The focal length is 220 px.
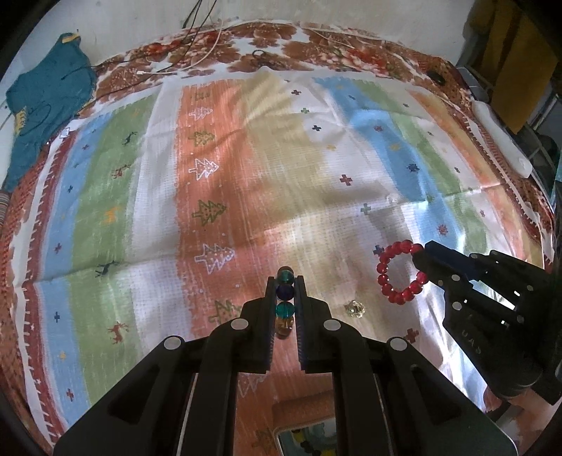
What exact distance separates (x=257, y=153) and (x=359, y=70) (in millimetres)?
515

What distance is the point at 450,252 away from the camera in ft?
0.453

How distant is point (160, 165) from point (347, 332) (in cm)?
31.3

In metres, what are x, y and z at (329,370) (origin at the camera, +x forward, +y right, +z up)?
(0.062, 0.015, -0.048)

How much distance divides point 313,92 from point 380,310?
424mm

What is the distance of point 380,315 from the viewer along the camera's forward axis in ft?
0.709

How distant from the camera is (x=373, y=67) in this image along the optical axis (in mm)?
522

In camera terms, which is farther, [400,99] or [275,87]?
[400,99]

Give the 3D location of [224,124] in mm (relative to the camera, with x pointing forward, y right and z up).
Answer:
(315, -99, 176)

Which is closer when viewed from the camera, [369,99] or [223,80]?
[223,80]

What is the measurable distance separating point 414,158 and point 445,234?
149 millimetres

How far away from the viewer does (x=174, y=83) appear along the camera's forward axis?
0.366m

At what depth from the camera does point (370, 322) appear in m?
0.214

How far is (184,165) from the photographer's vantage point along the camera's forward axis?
271 mm

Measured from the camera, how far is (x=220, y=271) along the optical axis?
217 millimetres

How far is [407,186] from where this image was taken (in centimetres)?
29.8

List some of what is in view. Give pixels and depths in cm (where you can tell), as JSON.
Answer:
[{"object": "red bead bracelet", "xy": [399, 272]}, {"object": "striped cloth", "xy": [246, 175], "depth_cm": 27.5}]

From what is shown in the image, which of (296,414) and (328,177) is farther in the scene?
(328,177)
